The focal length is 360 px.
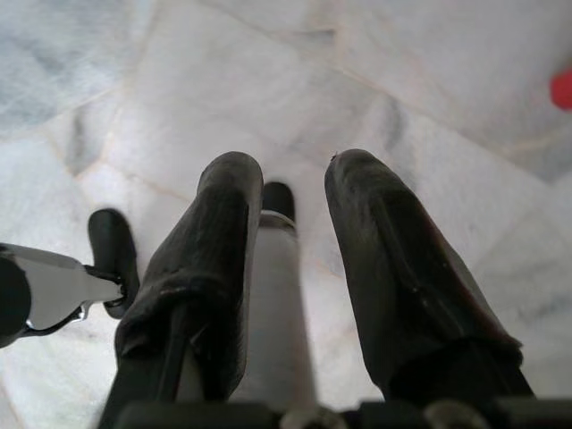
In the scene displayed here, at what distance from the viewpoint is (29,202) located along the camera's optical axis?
0.604m

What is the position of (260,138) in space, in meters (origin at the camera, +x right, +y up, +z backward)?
(-0.043, 0.117, -0.592)

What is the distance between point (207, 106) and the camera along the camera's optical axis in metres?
0.586

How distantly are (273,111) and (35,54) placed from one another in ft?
1.299

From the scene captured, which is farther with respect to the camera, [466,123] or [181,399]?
[466,123]

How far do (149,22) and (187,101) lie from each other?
0.444ft

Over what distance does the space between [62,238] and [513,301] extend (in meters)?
0.794

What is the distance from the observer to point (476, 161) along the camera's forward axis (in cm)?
59.2

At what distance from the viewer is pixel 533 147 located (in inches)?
23.17

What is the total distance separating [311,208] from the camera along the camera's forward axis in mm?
605

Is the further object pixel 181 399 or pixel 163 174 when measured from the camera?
pixel 163 174

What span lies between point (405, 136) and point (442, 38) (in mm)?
165

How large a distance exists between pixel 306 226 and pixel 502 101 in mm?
383

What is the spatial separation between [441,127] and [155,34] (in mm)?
490

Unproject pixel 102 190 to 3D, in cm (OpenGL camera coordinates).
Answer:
(-31.3, 3.1, -60.3)

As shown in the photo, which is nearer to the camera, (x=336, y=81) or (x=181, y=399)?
(x=181, y=399)

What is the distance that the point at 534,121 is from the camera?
1.916 ft

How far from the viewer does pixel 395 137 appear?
0.590 m

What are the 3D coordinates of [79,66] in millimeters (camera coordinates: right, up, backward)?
(-338, 233, -577)

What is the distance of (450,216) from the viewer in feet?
1.976

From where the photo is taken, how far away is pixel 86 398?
0.647m
